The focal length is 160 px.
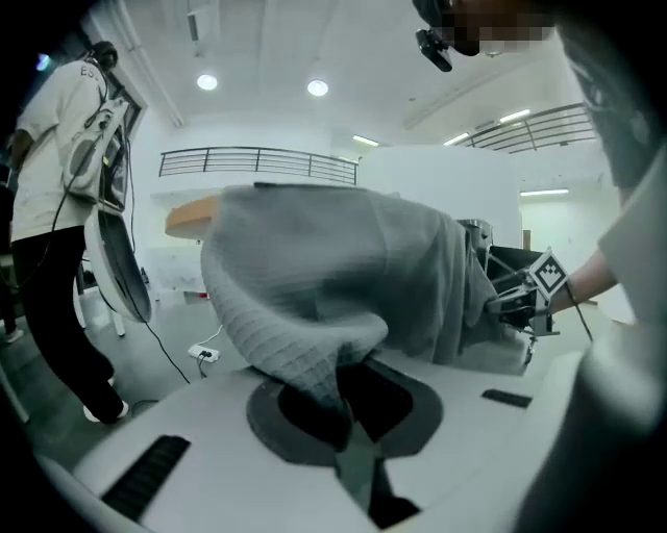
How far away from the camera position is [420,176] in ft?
8.102

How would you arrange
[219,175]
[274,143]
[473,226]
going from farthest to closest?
[274,143], [219,175], [473,226]

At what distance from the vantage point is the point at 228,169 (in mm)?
3432

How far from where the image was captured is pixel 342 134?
4650mm

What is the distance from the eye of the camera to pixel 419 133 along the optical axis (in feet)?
16.997

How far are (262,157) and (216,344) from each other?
4792mm

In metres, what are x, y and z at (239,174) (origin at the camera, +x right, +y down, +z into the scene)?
(-2.606, -2.529, 3.454)

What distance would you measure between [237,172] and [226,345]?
442.8 centimetres

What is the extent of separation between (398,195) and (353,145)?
486.8cm

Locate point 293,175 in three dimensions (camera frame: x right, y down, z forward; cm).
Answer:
(-121.6, -263.0, 397.6)

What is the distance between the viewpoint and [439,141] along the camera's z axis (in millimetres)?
5264

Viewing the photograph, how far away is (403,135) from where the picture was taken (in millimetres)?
5135

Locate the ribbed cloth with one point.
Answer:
(301, 344)

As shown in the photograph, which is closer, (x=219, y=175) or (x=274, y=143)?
(x=219, y=175)

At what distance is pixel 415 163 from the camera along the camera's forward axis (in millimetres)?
2535

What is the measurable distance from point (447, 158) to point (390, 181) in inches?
56.62

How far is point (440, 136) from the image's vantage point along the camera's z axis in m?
5.008
